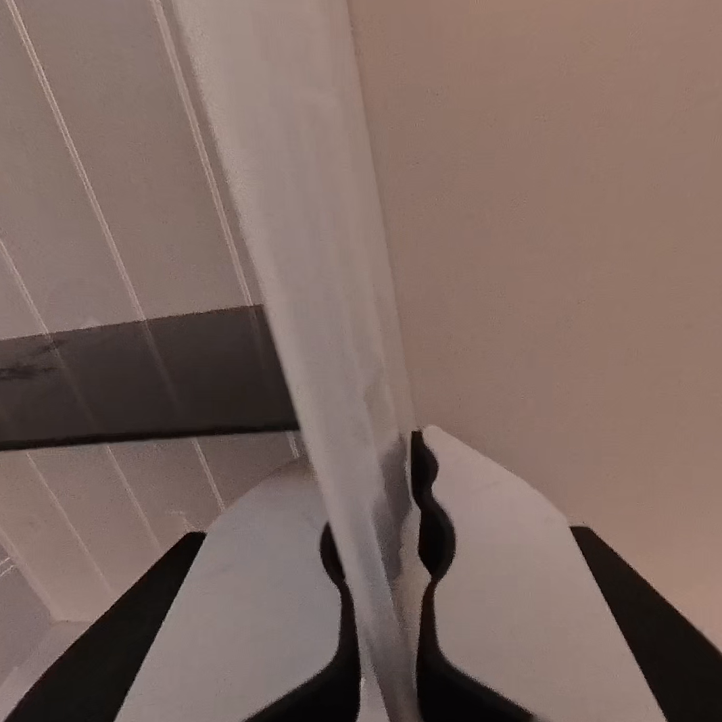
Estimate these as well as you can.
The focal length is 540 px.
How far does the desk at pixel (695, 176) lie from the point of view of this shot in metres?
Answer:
about 0.130 m
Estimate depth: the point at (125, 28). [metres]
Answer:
about 0.146 m
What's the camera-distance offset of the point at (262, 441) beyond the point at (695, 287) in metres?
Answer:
about 0.044 m
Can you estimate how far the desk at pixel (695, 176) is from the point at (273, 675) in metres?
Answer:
about 0.136 m
